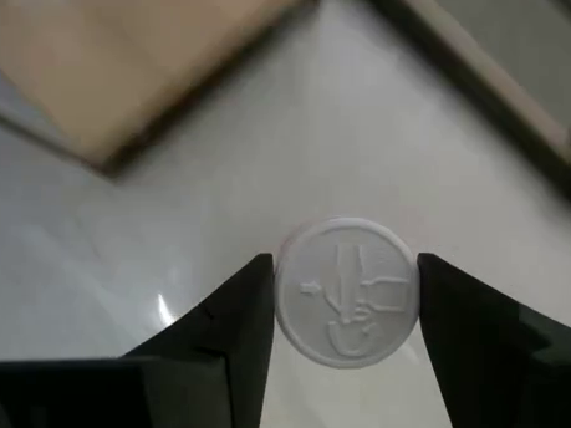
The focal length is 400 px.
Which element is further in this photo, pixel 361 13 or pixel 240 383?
pixel 361 13

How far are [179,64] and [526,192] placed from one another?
10.36 inches

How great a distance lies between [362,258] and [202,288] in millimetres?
191

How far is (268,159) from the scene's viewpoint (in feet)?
0.942

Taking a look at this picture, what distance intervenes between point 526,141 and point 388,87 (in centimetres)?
11.3

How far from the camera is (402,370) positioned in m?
0.274

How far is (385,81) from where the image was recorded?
29.9 cm

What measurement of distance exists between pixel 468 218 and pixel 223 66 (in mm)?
203

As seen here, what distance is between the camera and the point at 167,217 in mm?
278

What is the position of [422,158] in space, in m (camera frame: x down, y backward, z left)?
(-0.041, -0.293, -0.102)

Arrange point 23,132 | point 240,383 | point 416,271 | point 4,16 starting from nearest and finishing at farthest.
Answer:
1. point 240,383
2. point 416,271
3. point 4,16
4. point 23,132

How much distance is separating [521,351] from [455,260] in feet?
0.796

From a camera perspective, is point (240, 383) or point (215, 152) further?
point (215, 152)

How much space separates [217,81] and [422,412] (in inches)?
10.44

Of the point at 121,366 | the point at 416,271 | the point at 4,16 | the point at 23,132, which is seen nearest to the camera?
the point at 121,366

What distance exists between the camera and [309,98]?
11.59 inches

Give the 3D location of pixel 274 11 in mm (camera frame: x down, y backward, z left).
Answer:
(-128, -255, 7)

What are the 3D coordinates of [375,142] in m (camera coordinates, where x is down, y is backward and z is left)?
(-0.053, -0.293, -0.066)

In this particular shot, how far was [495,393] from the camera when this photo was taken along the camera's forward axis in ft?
0.221

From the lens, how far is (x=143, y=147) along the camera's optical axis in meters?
0.271

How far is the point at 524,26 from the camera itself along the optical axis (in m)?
0.317

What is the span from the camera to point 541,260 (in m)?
0.289

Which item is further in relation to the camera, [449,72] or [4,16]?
[449,72]
